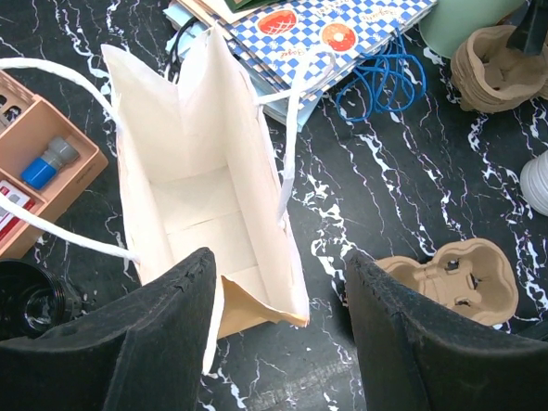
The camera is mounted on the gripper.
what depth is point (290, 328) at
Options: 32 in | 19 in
19 in
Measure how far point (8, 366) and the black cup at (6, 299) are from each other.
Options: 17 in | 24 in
17 in
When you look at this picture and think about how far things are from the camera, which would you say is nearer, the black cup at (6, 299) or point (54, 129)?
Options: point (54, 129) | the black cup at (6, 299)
the black cup at (6, 299)
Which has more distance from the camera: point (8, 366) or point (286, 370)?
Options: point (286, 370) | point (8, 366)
point (286, 370)
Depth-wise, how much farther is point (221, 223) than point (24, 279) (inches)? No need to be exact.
4 in.
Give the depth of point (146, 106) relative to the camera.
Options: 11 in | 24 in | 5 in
11 in
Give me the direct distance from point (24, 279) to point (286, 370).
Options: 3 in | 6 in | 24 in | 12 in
12 in
